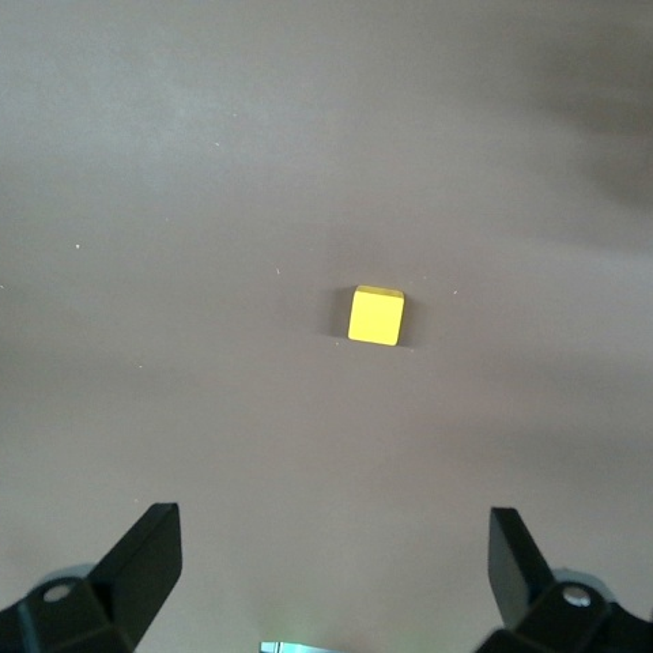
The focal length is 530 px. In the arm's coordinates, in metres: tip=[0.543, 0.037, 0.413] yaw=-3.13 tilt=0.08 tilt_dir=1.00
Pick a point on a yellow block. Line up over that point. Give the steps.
Yellow block: pixel (376, 313)
Spot straight below the gripper: (377, 321)
Gap right in the picture ≈ -0.001 m
Gap up in the picture ≈ 0.008 m
Picture right, in the arm's axes = (cos(yaw), sin(yaw)) = (cos(-3.13), sin(-3.13)) = (-1.000, -0.012)
Picture up, in the arm's axes = (-sin(yaw), cos(yaw)) = (0.012, -1.000)
Move = gap right × picture right + gap up × picture up = -0.001 × (-1.000, -0.012) + 0.008 × (0.012, -1.000) = (0.001, -0.008) m
New position = tip + move = (0.543, 0.037) + (0.001, -0.008) = (0.544, 0.029) m
Length of the move = √(0.001² + (-0.008)²) = 0.008 m
Already lined up (within 0.02 m)? 0.008 < 0.02, so yes
